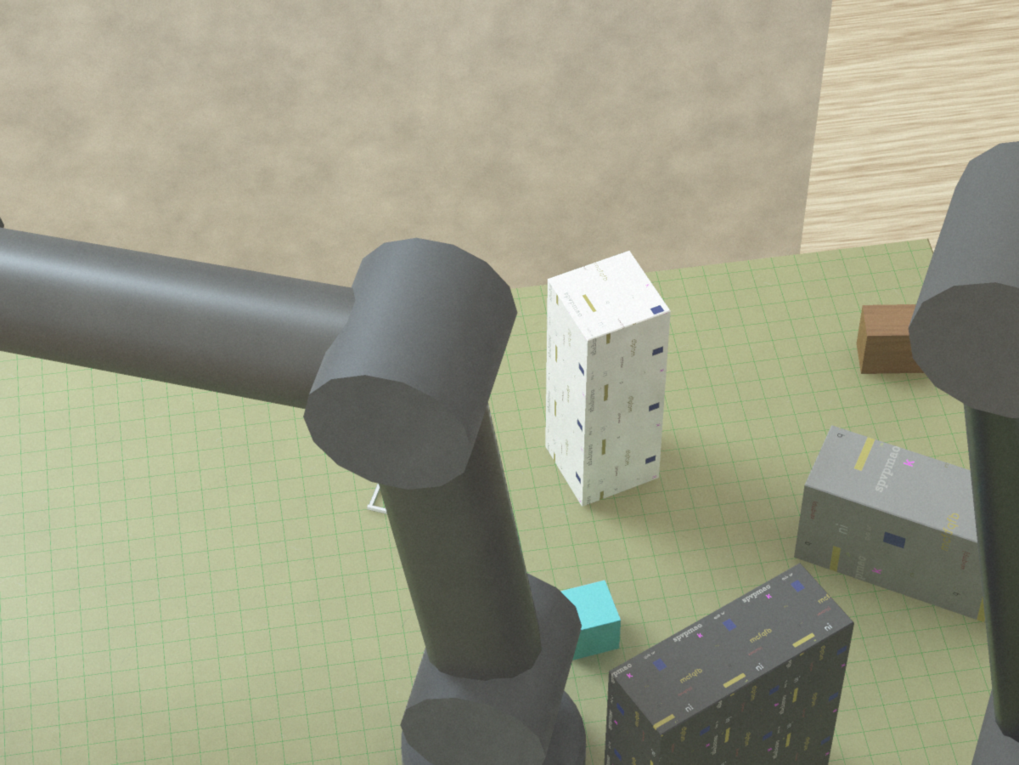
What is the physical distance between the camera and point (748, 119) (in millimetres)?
2447

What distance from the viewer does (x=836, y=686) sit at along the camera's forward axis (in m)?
1.633

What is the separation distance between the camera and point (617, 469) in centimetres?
187.7

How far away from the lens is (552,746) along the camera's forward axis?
5.624 feet

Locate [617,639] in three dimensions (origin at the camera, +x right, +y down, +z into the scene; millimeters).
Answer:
(80, 189, 1799)

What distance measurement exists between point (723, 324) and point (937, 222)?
1.200 metres

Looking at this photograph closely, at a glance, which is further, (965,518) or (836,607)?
(965,518)

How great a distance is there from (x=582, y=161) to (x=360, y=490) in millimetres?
658

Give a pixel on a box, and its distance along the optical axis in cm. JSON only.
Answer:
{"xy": [605, 376], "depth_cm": 178.4}

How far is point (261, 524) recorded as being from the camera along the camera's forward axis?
1.884m

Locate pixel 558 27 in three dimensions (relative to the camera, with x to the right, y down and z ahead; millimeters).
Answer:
(46, -336, 2313)

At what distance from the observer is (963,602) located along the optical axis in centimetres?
181.5

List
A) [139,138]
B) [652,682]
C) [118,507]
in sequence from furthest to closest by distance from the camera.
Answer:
[139,138], [118,507], [652,682]

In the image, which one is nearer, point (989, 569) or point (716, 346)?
point (989, 569)

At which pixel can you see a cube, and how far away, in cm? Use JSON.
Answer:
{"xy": [595, 619], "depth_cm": 178.1}

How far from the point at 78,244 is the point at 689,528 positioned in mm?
594

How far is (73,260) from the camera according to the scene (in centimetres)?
147.1

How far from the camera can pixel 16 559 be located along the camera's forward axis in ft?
6.111

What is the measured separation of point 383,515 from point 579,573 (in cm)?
16.0
